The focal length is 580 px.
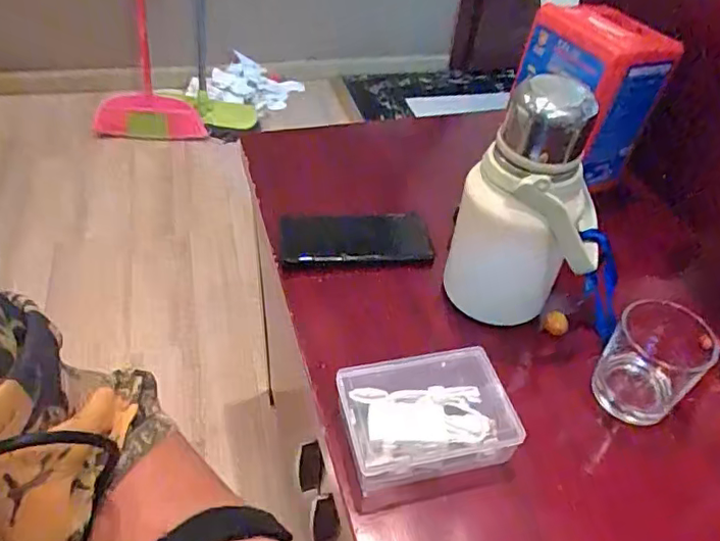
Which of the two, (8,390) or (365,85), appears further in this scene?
(365,85)

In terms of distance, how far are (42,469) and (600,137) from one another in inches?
25.05

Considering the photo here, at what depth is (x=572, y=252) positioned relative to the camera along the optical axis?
525mm

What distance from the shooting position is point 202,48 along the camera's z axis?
1611 mm

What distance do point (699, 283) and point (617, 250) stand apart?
141 mm

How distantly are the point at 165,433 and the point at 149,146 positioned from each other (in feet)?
5.040

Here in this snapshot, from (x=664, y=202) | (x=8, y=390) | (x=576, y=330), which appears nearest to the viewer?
(x=8, y=390)

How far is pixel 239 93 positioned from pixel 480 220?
1.579 meters

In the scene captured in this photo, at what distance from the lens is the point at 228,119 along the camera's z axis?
1.777 metres

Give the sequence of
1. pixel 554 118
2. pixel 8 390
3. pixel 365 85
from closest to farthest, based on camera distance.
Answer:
pixel 8 390
pixel 554 118
pixel 365 85

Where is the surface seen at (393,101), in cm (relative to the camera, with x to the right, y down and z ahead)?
(13.0, -66.1, 225.5)

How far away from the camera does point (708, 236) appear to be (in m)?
0.790

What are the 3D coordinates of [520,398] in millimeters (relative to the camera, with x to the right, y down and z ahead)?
(177, 141, 634)

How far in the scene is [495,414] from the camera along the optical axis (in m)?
0.478

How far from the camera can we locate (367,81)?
2263 millimetres

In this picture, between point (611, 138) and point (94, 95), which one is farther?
point (94, 95)

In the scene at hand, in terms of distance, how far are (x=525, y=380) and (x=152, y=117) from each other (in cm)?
141.8

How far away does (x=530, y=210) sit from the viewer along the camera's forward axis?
0.479 meters

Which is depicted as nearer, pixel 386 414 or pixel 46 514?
pixel 46 514

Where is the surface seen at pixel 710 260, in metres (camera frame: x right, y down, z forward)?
(0.491, -0.014, 0.808)

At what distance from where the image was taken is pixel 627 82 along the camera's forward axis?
627 millimetres

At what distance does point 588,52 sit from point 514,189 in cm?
30.6

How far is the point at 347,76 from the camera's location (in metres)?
2.173
